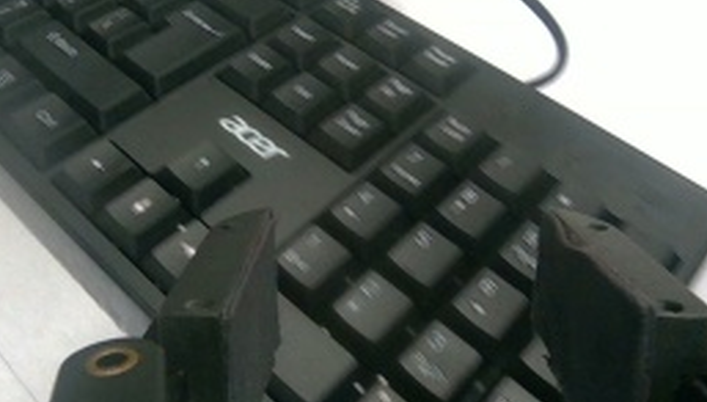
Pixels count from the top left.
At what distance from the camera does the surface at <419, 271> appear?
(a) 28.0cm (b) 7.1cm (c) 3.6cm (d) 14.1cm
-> d
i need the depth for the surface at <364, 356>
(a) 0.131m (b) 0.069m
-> a
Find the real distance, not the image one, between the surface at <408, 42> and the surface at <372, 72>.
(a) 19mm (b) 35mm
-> a
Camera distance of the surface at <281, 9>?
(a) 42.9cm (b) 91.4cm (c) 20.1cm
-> c
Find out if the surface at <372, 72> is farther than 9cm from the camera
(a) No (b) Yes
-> b
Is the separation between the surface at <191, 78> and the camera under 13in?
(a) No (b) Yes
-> b
